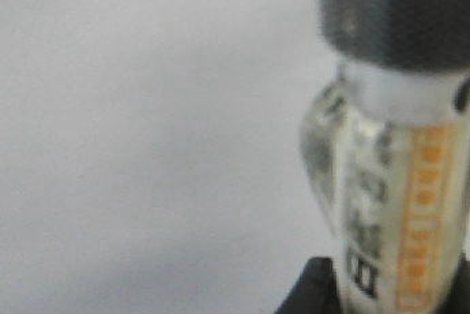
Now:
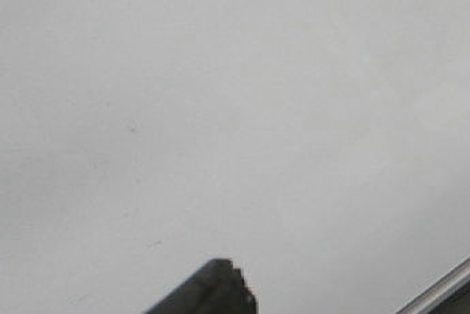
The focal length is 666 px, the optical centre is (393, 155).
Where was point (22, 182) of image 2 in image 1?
[192, 97]
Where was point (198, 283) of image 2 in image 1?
on the gripper
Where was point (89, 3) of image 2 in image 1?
out of view
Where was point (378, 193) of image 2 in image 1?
out of view
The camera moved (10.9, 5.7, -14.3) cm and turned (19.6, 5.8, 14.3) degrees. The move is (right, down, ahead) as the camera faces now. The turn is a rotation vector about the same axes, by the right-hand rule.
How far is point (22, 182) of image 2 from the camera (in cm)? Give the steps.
In image 1: (192, 97)
Lens distortion: small
Without the rotation = (192, 97) rotated by (-19.6, -5.8, -14.3) degrees = (126, 395)
Disparity in y = 395 - 182 = 213 px
Pixels from centre = 395 - 155 = 240 px
Depth = (focal length * move down - pixels from centre * move ahead) / disparity = (666 * 5.7 - 240 * (-14.3)) / 213 = (3796.2 - (-3432)) / 213 = 7228.2 / 213 = 33.9 cm
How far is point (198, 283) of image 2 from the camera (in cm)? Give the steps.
In image 1: it moves with the camera, so can't triangulate
Depth by eye ~ 10.6 cm
